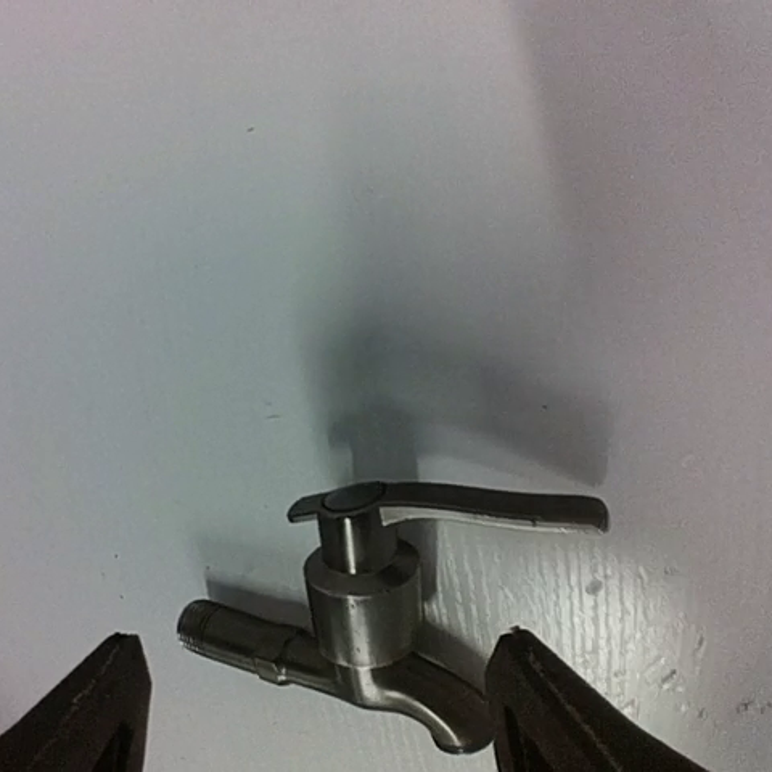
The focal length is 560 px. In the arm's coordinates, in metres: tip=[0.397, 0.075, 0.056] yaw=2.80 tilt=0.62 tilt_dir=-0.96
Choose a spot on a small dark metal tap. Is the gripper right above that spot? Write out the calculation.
Small dark metal tap: pixel (369, 620)
Where the gripper would land: (415, 574)
Gap right in the picture: about -0.010 m
Gap up in the picture: about -0.012 m
Picture right, in the arm's axes = (cos(yaw), sin(yaw)) = (cos(2.80), sin(2.80)) = (-0.942, 0.335)
Picture up, in the arm's axes = (-sin(yaw), cos(yaw)) = (-0.335, -0.942)
Move = gap right * picture right + gap up * picture up = -0.010 * (-0.942, 0.335) + (-0.012) * (-0.335, -0.942) = (0.013, 0.008) m
Goal = tip + move = (0.397, 0.075) + (0.013, 0.008) = (0.410, 0.083) m
Length of the move = sqrt(0.013^2 + 0.008^2) = 0.015 m
Lined up (within 0.02 m)? 0.015 < 0.02, so yes
